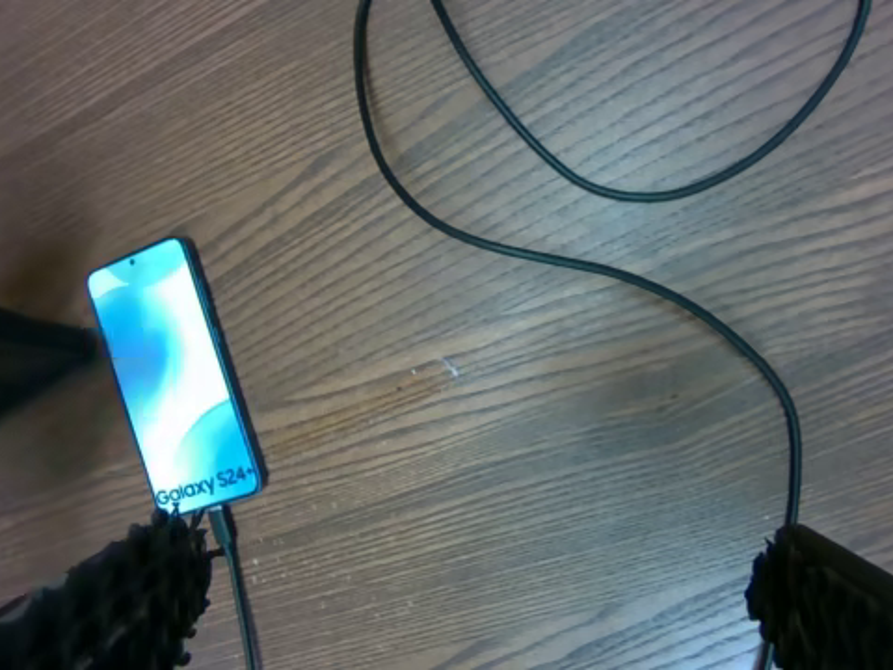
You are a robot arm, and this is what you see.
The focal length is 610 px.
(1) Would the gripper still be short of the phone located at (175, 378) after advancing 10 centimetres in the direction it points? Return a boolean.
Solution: true
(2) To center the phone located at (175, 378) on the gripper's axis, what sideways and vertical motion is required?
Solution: left by 19.0 centimetres, down by 10.1 centimetres
